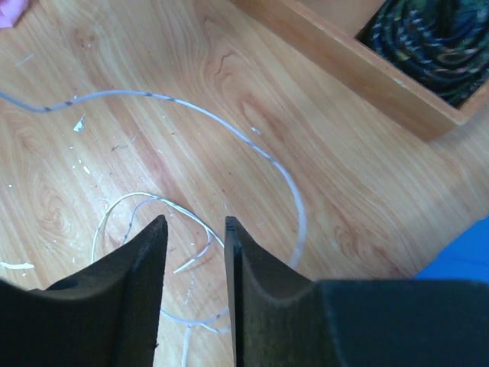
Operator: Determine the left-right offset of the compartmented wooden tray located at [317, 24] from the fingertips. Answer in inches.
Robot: Right by 3.1 inches.
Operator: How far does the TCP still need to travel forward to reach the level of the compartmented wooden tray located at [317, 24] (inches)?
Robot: 5.7 inches.
